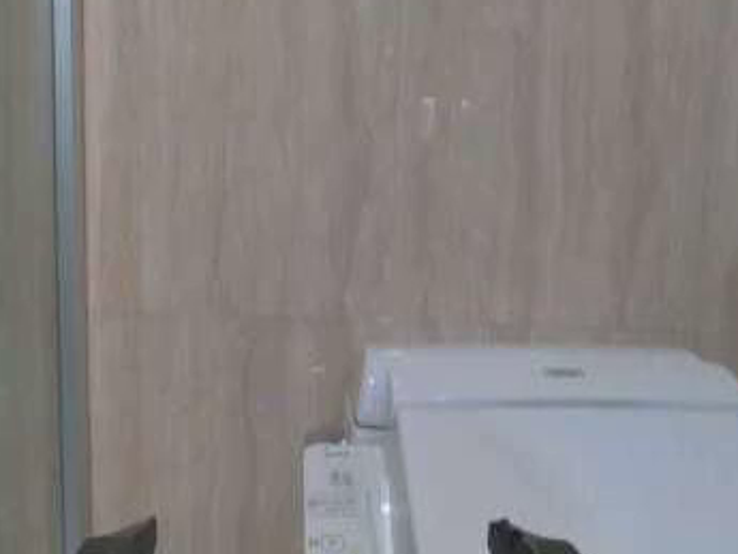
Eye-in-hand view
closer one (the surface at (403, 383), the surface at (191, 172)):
surface at (403, 383)
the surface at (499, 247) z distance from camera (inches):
39
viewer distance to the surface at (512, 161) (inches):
39
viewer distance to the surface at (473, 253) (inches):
39
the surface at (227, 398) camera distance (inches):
37
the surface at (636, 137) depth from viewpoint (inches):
40
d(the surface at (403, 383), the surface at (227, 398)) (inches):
15
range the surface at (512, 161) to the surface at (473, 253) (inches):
4
